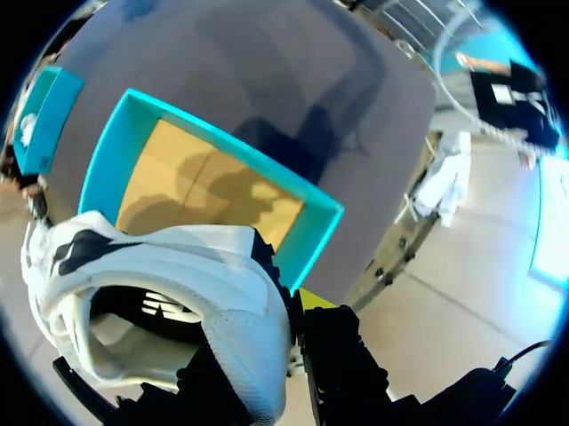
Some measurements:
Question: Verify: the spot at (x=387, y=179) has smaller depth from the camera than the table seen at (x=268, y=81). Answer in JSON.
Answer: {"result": false}

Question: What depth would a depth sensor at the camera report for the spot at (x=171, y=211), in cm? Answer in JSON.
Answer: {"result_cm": 32.5}

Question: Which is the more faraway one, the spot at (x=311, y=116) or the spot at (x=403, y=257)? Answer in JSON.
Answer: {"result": "spot at (x=403, y=257)"}

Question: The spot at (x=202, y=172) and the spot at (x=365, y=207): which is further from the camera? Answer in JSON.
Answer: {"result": "spot at (x=365, y=207)"}

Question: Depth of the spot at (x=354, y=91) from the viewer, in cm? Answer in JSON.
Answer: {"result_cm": 35.4}

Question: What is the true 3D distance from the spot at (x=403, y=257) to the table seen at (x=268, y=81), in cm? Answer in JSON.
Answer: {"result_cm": 175.1}

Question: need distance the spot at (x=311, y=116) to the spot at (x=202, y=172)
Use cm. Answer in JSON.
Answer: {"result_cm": 24.8}

